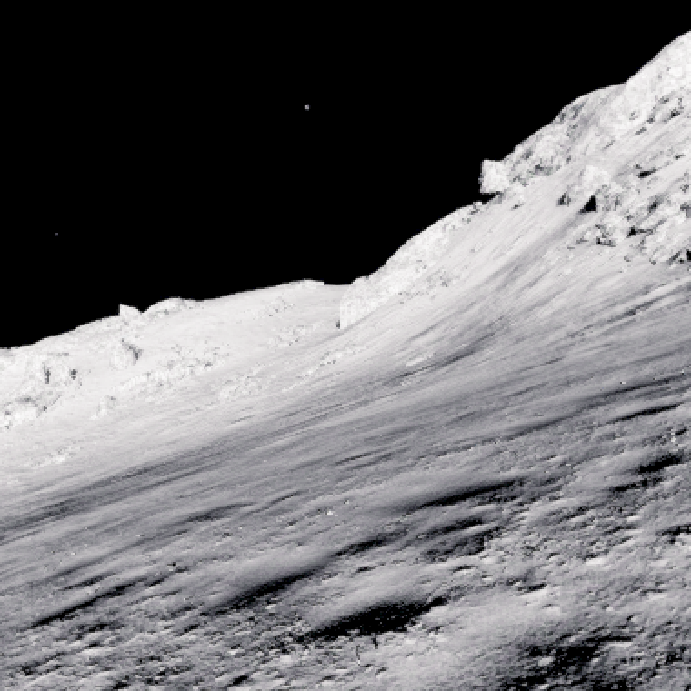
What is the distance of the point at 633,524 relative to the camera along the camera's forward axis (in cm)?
316

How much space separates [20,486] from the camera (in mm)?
34411

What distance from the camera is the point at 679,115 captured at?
38064mm

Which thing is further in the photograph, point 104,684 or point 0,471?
point 0,471

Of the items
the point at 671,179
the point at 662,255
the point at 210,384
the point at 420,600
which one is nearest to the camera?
the point at 420,600

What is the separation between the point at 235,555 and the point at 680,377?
580cm

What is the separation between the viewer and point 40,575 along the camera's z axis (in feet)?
22.7

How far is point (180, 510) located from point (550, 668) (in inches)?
292

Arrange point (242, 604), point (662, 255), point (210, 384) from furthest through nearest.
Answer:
point (210, 384)
point (662, 255)
point (242, 604)

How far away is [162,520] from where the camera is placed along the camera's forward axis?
8124 millimetres

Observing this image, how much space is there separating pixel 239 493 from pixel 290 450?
16.4ft

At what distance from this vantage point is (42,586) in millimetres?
6214

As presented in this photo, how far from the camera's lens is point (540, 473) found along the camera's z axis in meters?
4.63

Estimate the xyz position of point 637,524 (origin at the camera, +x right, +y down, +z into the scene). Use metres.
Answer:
(1.52, 0.95, 3.15)

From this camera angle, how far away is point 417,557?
141 inches

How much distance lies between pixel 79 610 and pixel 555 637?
4033 millimetres

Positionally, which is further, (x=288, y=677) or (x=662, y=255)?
(x=662, y=255)

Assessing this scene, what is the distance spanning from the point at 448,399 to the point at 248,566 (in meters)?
9.88

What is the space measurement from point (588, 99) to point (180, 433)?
1656 inches

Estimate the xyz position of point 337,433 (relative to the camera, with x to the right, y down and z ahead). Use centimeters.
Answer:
(-25, 215, 1389)

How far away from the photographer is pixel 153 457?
29.7 m

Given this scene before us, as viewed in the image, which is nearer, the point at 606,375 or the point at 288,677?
the point at 288,677

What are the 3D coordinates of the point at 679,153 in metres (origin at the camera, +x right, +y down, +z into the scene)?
(16.71, -9.58, 31.58)
